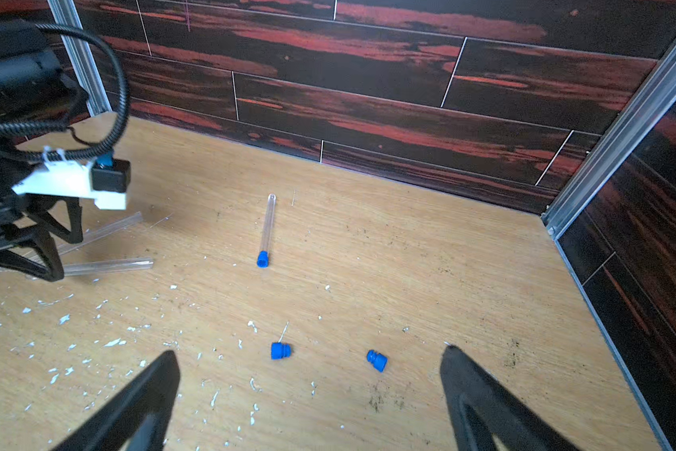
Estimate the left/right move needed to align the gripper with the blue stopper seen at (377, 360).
Maybe 7.9 centimeters to the right.

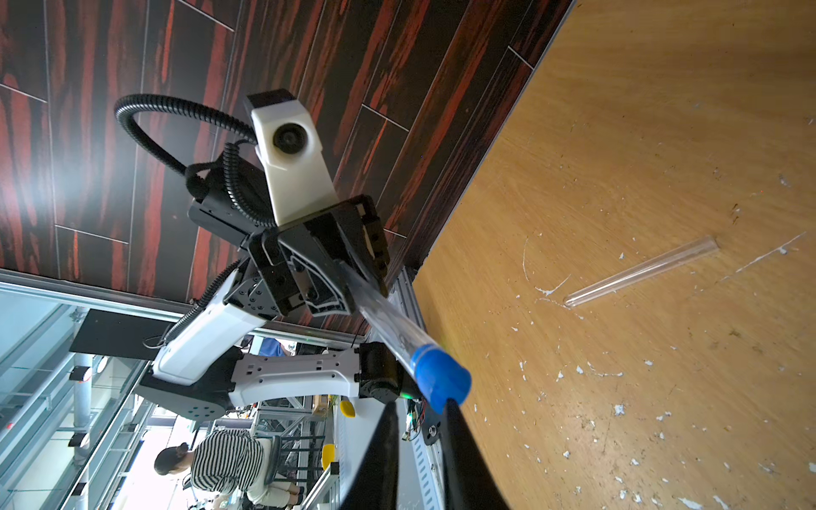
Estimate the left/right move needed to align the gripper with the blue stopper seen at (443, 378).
Maybe 1.1 centimeters to the right.

